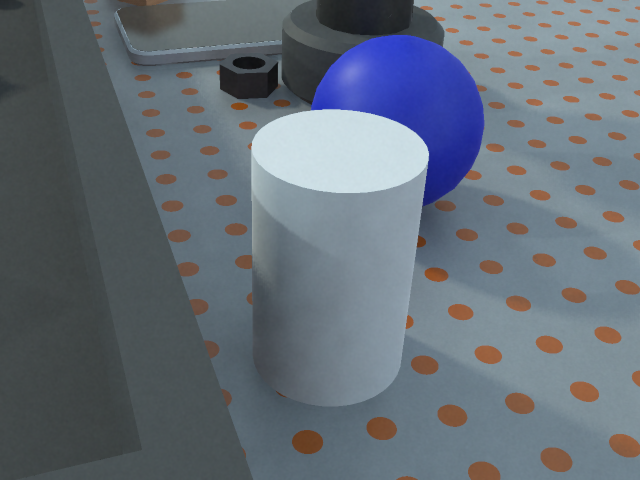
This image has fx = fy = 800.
| distance camera to the nut located at (248, 75) | 15.3 in. |
| closest to lens, pixel (11, 444) or pixel (130, 282) | Pixel (130, 282). |
| the cylinder located at (333, 252) depth value | 7.8 in. |
| pixel (132, 307) depth value | 5.6 in. |
